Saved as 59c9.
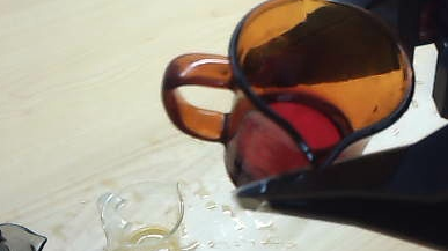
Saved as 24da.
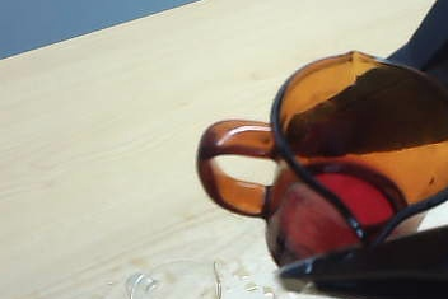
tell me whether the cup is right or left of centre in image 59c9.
right

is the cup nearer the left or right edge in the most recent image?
right

